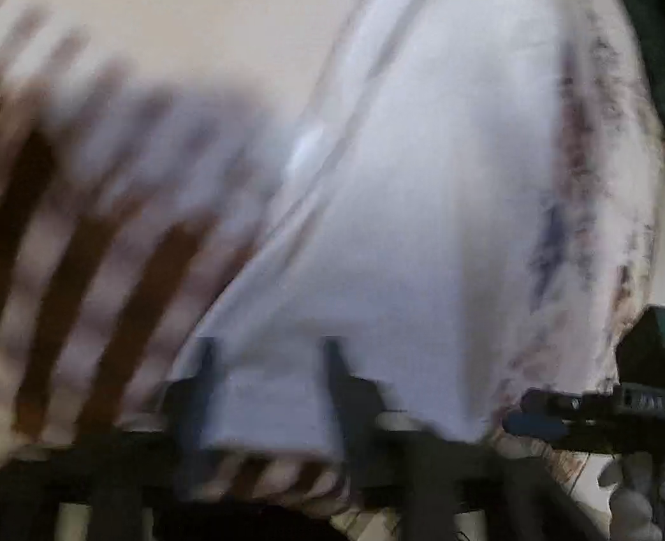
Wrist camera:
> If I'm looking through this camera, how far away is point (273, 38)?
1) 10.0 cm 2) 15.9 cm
2)
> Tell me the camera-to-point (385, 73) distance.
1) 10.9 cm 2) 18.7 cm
2)
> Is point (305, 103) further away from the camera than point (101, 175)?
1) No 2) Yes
2)
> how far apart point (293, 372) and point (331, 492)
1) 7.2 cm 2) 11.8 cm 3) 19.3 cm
2)
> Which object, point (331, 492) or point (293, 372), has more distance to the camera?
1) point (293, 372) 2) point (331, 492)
2)
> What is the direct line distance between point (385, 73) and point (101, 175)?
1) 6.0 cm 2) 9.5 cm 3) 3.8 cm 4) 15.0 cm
4)
